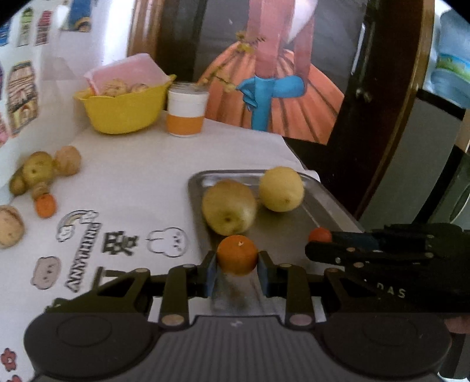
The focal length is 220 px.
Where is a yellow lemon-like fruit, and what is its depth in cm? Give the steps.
Location: (281, 189)
Opposite edges: (258, 189), (304, 189)
Apparent size = 304 − 258 = 46 px
True size ≈ 5.6 cm
Distance = focal length × true size / apparent size = 220 × 5.6 / 46 = 26.8 cm
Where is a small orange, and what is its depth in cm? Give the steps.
Location: (237, 254)
Opposite edges: (233, 275), (240, 235)
Apparent size = √((240 − 233)² + (275 − 235)²) = 41 px
True size ≈ 2.8 cm
Distance = focal length × true size / apparent size = 220 × 2.8 / 41 = 15.0 cm
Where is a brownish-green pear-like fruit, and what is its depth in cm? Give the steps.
Location: (229, 207)
Opposite edges: (213, 185), (246, 230)
Apparent size = √((246 − 213)² + (230 − 185)²) = 56 px
True size ≈ 5.6 cm
Distance = focal length × true size / apparent size = 220 × 5.6 / 56 = 22.0 cm
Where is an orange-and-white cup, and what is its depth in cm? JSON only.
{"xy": [186, 110], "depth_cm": 39.0}
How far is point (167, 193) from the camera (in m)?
0.271
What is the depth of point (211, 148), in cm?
40.1
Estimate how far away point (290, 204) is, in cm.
25.0
